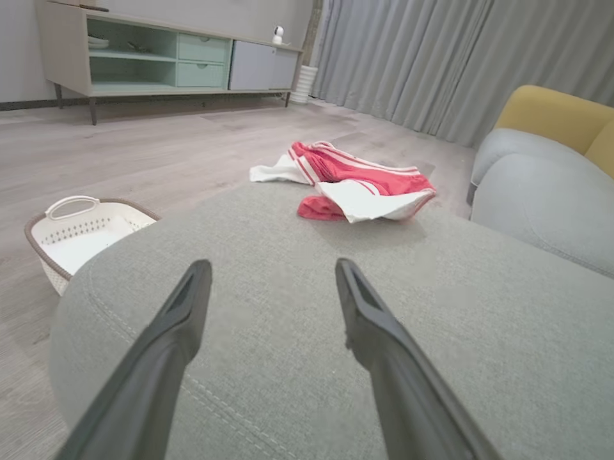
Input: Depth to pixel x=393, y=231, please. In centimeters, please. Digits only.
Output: 40
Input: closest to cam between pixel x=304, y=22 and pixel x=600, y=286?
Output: pixel x=600, y=286
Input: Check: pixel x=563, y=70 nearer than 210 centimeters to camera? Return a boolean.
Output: False
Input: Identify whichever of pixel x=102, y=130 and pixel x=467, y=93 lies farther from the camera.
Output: pixel x=467, y=93
